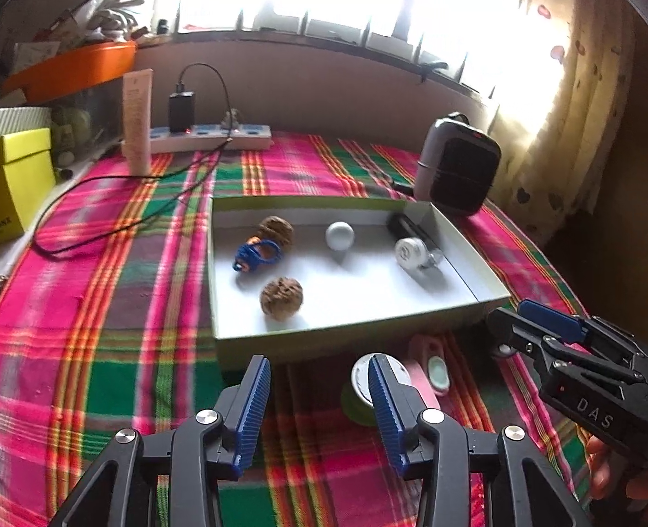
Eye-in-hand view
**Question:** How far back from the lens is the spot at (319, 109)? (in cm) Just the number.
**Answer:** 57.6

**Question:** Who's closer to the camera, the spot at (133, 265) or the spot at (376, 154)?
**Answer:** spot at (133, 265)

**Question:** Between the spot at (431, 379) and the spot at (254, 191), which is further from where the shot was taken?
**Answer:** spot at (254, 191)

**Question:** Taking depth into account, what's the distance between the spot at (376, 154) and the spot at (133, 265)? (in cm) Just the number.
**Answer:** 48.3

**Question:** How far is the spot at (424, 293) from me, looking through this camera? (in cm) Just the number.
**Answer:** 24.2

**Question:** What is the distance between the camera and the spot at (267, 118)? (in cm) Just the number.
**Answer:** 56.3

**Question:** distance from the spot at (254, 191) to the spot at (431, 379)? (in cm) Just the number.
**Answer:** 26.4

